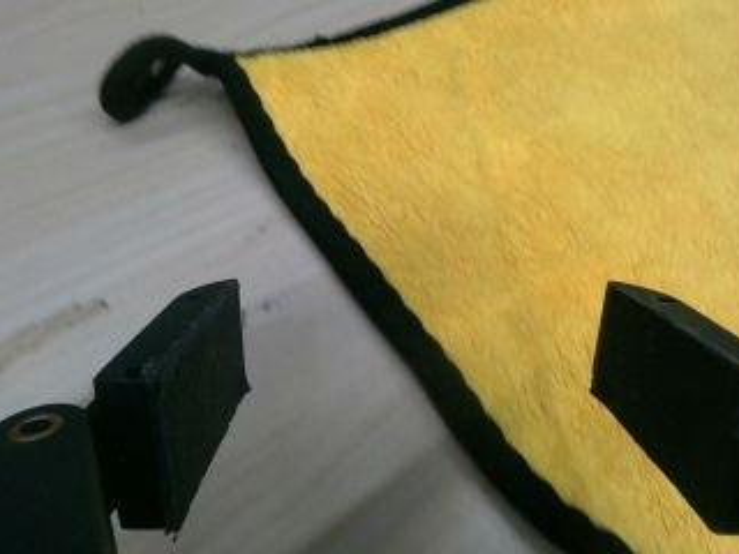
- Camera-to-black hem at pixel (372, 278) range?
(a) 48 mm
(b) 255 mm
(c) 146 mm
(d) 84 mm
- c
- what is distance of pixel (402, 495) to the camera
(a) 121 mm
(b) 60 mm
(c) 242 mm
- a
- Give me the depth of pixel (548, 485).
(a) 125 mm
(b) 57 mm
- a
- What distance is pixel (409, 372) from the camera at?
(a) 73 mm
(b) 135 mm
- b
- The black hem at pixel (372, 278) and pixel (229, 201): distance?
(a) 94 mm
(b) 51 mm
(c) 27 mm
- b
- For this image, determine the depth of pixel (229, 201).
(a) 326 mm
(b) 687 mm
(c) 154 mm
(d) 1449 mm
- c
